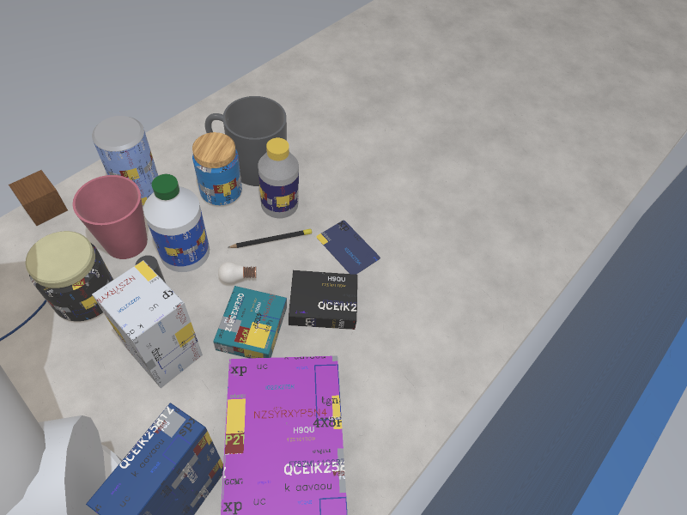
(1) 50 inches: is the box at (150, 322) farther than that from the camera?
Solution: no
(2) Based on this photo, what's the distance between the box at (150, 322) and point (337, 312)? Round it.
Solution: 9 inches
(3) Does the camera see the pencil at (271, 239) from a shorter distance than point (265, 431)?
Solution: no
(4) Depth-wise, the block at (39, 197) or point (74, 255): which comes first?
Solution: point (74, 255)
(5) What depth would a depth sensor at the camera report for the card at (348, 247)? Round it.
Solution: 31 inches
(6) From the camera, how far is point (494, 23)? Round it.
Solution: 44 inches
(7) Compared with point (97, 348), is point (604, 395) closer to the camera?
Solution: yes
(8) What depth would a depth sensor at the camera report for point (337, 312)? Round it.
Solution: 27 inches
